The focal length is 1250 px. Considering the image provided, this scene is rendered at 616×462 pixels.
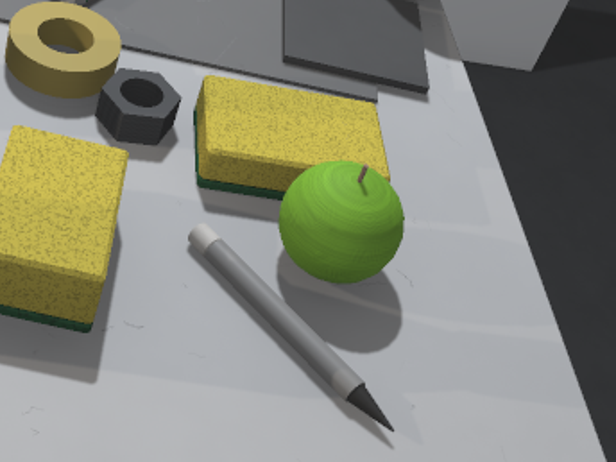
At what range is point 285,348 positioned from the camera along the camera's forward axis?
0.60 metres

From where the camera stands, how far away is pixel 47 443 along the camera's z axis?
519mm

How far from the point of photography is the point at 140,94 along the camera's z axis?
26.88 inches

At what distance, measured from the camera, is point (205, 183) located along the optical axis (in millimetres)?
655

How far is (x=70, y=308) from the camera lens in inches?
21.79

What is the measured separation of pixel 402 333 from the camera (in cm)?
62.8

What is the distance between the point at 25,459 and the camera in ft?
1.68

